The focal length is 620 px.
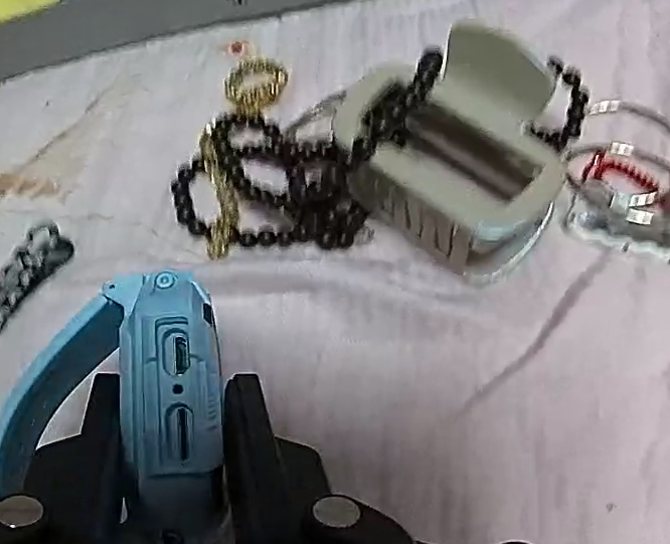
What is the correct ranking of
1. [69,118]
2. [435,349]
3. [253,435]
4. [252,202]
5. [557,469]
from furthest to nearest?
[69,118] > [252,202] > [435,349] > [557,469] > [253,435]

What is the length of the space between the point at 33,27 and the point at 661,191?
246 mm

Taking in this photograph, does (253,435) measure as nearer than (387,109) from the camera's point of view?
Yes

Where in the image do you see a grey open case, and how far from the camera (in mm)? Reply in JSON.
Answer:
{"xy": [465, 161], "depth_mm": 161}

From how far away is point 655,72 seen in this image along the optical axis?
192 millimetres

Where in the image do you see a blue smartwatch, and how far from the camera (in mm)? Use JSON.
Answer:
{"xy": [168, 332], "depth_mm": 107}

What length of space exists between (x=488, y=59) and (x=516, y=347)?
0.244 ft

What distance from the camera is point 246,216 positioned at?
182 mm

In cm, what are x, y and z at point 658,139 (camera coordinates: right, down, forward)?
(10.7, -3.9, 17.7)

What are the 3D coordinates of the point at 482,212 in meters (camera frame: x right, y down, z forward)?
(0.036, -0.014, 0.146)

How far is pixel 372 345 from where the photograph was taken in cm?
15.3

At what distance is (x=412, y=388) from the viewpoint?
0.146 meters

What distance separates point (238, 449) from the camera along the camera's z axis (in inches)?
3.81

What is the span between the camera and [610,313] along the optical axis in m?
0.149

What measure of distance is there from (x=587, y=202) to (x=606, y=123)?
35 mm

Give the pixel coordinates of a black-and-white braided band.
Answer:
(5, 304)

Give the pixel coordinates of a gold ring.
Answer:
(256, 80)

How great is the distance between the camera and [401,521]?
129mm

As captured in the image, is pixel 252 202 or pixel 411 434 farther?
pixel 252 202

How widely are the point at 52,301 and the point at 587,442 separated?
0.499 feet

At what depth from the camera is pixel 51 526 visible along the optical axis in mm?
73
